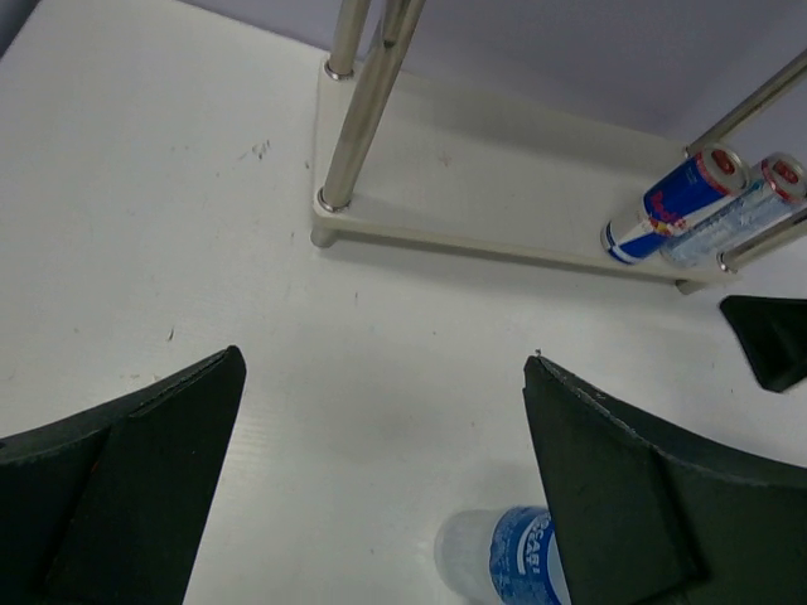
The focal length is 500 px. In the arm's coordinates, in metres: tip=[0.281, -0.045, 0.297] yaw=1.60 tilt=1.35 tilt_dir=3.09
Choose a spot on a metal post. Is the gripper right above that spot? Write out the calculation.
Metal post: at (366, 120)
Going straight down, the gripper lands at: (279, 476)
Gap right in the picture ≈ 0.014 m
Gap up in the picture ≈ 0.214 m
Picture right, in the arm's axes = (cos(yaw), sin(yaw)) = (cos(1.60), sin(1.60)) = (-0.029, 1.000)
Picture up, in the arm's axes = (-sin(yaw), cos(yaw)) = (-1.000, -0.029)
Move = gap right × picture right + gap up × picture up = 0.014 × (-0.029, 1.000) + 0.214 × (-1.000, -0.029) = (-0.214, 0.008) m
Target = tip + move = (0.281, -0.045) + (-0.214, 0.008) = (0.067, -0.037) m
Length of the move = √((-0.214)² + 0.008²) = 0.214 m
Lined up (within 0.02 m)? 0.214 ≥ 0.02, so no
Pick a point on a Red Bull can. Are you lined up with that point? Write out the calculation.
Red Bull can: at (676, 202)
Going straight down, the gripper lands at: (279, 476)
Gap right in the picture ≈ 0.301 m
Gap up in the picture ≈ 0.227 m
Picture right, in the arm's axes = (cos(yaw), sin(yaw)) = (cos(1.60), sin(1.60)) = (-0.029, 1.000)
Picture up, in the arm's axes = (-sin(yaw), cos(yaw)) = (-1.000, -0.029)
Move = gap right × picture right + gap up × picture up = 0.301 × (-0.029, 1.000) + 0.227 × (-1.000, -0.029) = (-0.236, 0.294) m
Target = tip + move = (0.281, -0.045) + (-0.236, 0.294) = (0.045, 0.249) m
Length of the move = √((-0.236)² + 0.294²) = 0.377 m
Lined up (within 0.02 m)? 0.377 ≥ 0.02, so no
